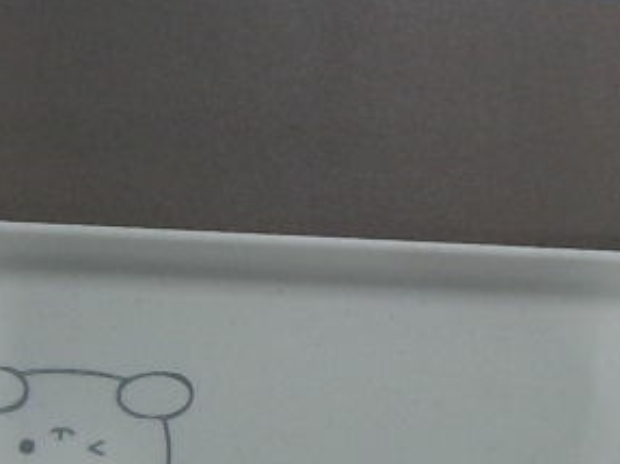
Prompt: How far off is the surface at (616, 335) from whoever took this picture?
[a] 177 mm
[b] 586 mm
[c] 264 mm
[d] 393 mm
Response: [c]

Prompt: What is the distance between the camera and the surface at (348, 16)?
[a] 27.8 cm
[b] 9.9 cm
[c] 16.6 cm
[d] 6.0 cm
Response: [a]

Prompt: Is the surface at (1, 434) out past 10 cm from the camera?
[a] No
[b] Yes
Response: [b]

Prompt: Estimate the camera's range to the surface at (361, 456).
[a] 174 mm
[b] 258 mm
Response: [b]

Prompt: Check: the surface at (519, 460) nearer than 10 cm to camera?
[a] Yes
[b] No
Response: [b]

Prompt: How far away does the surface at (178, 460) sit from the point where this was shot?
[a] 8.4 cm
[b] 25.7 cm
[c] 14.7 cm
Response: [b]

